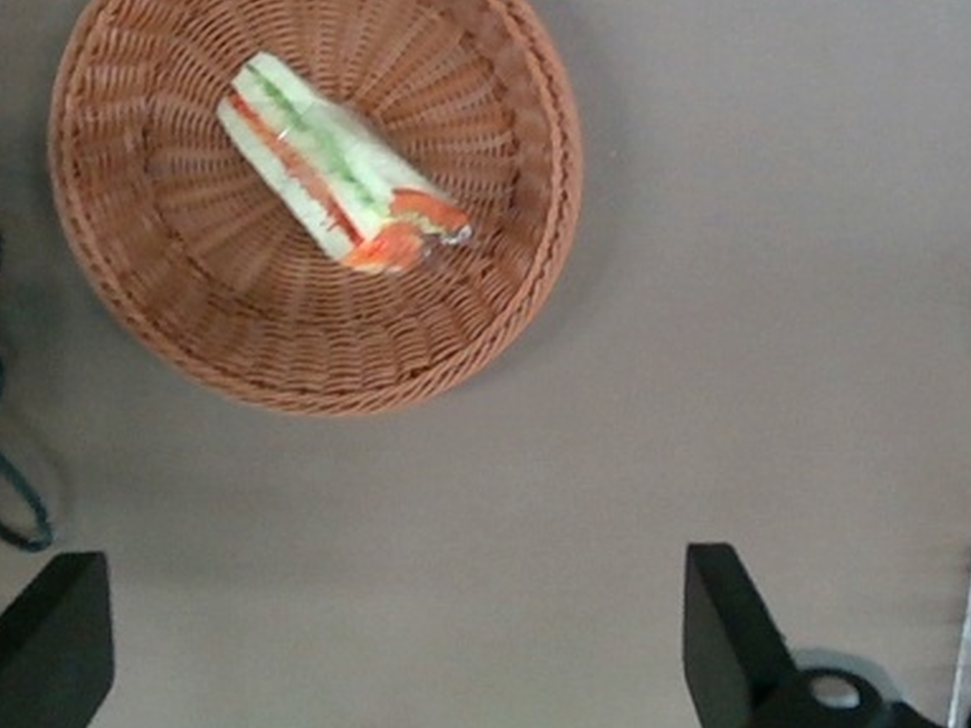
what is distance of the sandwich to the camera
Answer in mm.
Approximately 490 mm.
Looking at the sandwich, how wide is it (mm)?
Approximately 58 mm.
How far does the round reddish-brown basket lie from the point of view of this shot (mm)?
Approximately 582 mm.
